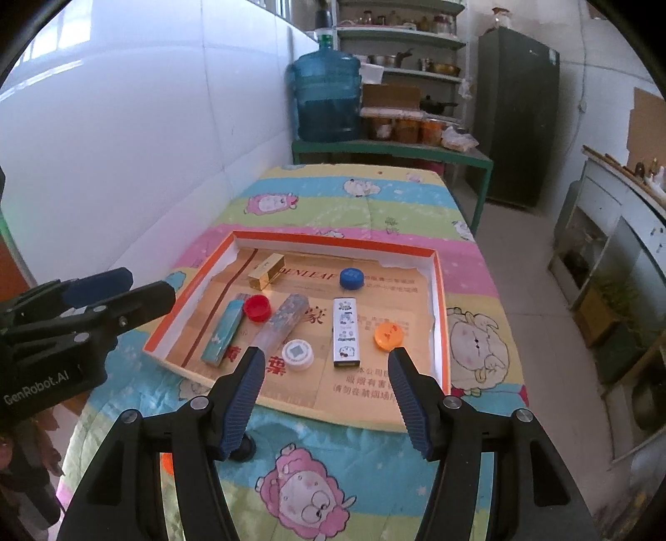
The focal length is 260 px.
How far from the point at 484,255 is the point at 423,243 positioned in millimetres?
1080

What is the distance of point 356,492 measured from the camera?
0.500ft

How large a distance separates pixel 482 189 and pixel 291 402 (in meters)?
1.066

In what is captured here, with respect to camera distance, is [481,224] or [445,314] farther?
[481,224]

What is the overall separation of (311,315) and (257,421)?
0.420ft

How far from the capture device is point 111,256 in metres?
0.254

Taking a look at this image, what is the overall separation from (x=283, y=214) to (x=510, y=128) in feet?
6.222

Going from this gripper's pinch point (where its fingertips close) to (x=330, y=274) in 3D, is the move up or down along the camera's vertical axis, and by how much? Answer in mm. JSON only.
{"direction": "up", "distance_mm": 50}

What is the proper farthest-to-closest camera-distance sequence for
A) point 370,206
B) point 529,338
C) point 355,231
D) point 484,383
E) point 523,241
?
point 523,241, point 529,338, point 370,206, point 355,231, point 484,383

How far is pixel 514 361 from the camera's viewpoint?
0.732ft

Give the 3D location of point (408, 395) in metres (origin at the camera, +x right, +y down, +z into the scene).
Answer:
(0.030, 0.041, 0.086)

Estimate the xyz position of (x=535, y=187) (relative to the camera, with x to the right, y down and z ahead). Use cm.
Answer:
(171.6, -80.3, 148.8)

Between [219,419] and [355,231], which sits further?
[355,231]

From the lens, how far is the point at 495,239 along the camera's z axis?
1.311 meters

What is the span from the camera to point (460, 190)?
5.978 feet

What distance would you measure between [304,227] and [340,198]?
133 mm

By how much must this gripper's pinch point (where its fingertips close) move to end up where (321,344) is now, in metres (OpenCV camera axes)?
(-0.007, 0.024, 0.127)

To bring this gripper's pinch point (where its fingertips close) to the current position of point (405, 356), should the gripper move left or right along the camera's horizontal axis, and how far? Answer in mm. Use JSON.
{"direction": "right", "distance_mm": 32}

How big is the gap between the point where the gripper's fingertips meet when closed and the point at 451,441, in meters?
0.080

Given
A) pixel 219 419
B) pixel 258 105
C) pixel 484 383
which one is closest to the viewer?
pixel 219 419

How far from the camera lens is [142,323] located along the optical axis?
104mm

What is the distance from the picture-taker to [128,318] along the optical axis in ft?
0.309

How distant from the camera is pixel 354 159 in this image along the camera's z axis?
1.210 m

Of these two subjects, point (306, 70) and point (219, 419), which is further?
point (306, 70)

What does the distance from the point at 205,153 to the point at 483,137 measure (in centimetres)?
194.8

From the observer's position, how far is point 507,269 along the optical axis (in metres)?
1.117

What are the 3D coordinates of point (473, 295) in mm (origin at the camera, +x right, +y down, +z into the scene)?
(190, 14, 300)
